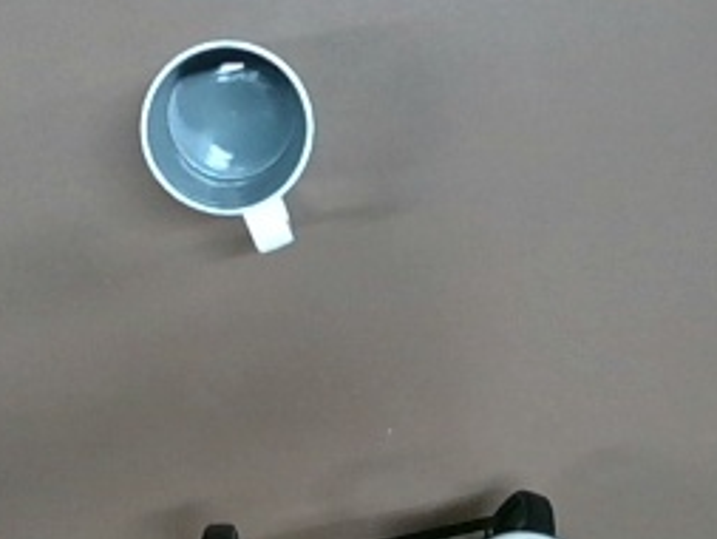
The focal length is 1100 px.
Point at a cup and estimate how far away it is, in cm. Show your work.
Pixel: (225, 120)
Opposite edges: (209, 210), (245, 44)
Size in the image = √((245 - 209)² + (210 - 44)²) = 170 px
True size ≈ 9.0 cm
Distance from the camera = focal length · true size / size in the image = 1100 · 9.0 / 170 = 58.2 cm
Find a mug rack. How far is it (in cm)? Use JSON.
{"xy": [525, 512], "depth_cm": 59.2}
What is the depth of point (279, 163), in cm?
59.3
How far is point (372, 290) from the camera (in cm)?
62.6
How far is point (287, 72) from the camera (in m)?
0.570
